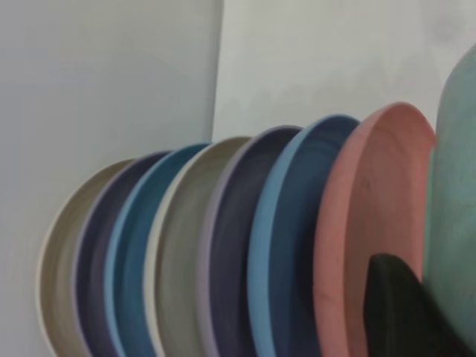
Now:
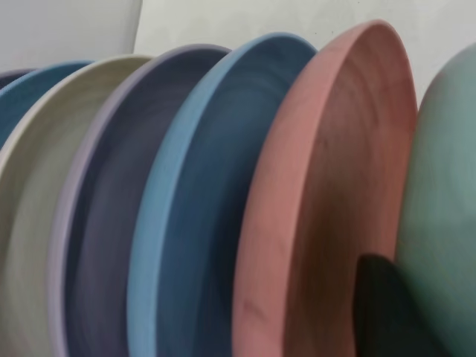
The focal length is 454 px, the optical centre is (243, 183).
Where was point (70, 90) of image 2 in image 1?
[191, 171]
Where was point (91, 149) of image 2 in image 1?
[215, 212]
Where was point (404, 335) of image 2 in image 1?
on the gripper
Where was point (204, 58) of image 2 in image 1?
[276, 136]
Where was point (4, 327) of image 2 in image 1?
[169, 332]
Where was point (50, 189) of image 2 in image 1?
[185, 238]
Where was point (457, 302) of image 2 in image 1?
on the gripper
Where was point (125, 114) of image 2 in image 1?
[232, 186]
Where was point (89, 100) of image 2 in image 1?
[202, 175]
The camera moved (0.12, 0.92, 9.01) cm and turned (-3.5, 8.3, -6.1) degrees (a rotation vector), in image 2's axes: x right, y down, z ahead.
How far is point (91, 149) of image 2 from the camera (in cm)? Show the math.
In image 1: (215, 212)
Lens distortion: small
Corrected for the turn = (215, 212) rotated by (3.5, -8.3, 6.1) degrees = (147, 178)
Disparity in x = 147 − 91 = 56 px
Pixels from centre = 147 − 243 = -96 px
Depth = (focal length × move right − pixels from centre × move ahead) / disparity = (454 × 0.12 − (-96) × 9.01) / 56 = (54.48 − (-864.96)) / 56 = 919.44 / 56 = 16.4 cm
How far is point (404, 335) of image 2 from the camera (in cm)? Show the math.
In image 1: it moves with the camera, so can't triangulate
Estimated depth ≈ 8.9 cm
